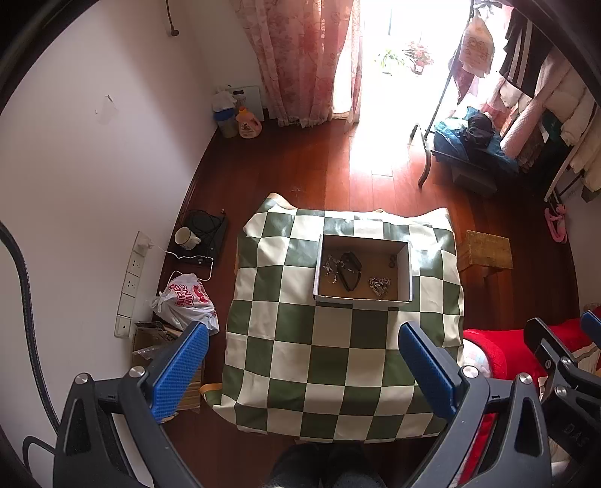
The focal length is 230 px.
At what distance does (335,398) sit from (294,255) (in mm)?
318

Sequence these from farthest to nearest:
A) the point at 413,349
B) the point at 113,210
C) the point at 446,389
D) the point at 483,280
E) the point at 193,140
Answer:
the point at 193,140, the point at 483,280, the point at 113,210, the point at 413,349, the point at 446,389

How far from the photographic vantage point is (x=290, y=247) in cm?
52.4

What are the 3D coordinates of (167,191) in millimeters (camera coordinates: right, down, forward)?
(-644, -306, 936)

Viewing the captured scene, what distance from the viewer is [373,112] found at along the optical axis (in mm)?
1361

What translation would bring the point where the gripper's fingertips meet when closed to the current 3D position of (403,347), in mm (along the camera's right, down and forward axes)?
(52, 12, -28)

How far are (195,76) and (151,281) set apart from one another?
1124 mm

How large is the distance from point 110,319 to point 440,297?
106.4 centimetres

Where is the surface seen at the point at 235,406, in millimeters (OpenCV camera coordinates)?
(-148, 334, 415)

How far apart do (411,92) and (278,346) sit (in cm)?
217.1

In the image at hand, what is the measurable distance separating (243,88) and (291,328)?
1.44 metres

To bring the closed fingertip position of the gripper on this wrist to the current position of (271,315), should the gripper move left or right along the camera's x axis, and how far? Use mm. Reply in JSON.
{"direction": "left", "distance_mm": 63}

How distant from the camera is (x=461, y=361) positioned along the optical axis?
0.43 metres

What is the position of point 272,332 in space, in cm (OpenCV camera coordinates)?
(-6.1, 15.7, 44.8)

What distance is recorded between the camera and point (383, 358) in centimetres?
41.0

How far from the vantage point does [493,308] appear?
84.8cm

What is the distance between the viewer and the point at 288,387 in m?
0.41

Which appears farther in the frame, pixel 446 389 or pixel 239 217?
pixel 239 217

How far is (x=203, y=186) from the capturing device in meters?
1.20

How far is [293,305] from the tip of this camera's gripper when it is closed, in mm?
339

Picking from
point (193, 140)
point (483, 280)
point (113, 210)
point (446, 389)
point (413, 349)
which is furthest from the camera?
point (193, 140)

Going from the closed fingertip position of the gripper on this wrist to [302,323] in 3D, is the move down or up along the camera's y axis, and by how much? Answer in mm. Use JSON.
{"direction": "down", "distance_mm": 100}

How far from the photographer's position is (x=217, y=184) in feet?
3.92

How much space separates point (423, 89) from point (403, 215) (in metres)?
1.57

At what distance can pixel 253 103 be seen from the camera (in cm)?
124.7

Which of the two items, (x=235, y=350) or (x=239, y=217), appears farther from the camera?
(x=239, y=217)
